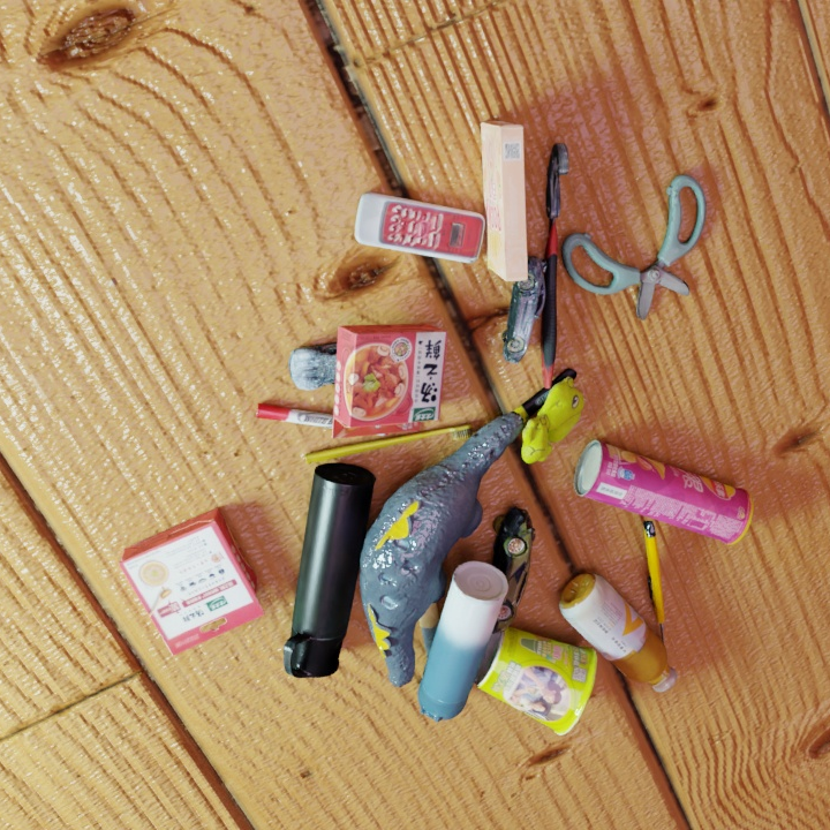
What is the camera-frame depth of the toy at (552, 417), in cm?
121.3
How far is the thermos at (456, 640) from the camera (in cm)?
123.7
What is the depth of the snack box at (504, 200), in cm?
110.8
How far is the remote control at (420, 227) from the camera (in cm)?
112.8
